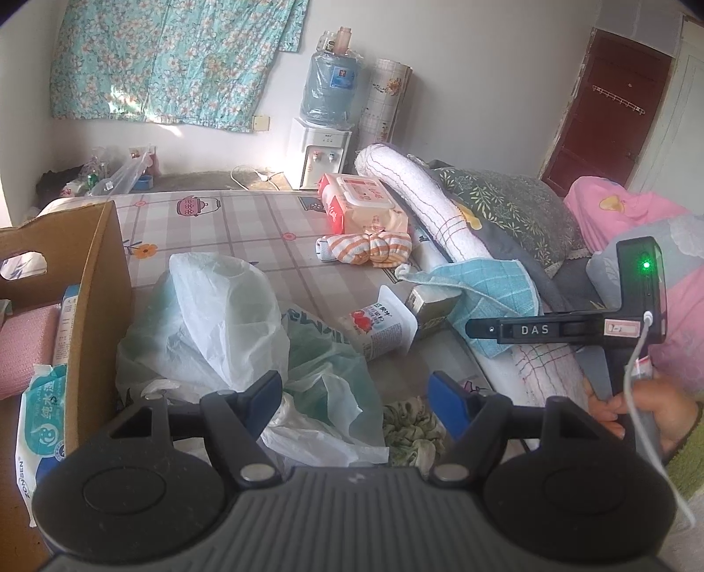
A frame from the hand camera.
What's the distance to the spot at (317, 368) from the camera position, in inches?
8.7 in.
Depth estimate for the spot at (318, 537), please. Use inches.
1.7 in.
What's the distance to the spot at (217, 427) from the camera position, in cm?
7.6 cm.
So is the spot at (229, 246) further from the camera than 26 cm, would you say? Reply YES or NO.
YES.
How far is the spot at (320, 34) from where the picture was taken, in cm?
128.1 cm.
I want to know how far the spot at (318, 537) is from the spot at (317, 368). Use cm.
17.8 cm.
